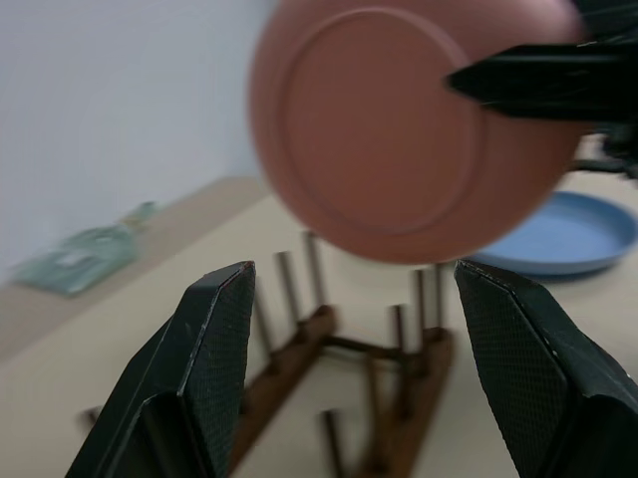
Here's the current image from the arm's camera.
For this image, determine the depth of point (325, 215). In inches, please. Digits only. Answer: 9
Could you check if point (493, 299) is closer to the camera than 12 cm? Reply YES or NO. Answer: YES
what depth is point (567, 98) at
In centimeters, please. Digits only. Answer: 15
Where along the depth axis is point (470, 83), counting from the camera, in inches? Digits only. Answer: 6
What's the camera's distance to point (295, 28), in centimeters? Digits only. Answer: 19
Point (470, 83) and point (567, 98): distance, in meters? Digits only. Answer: 0.04
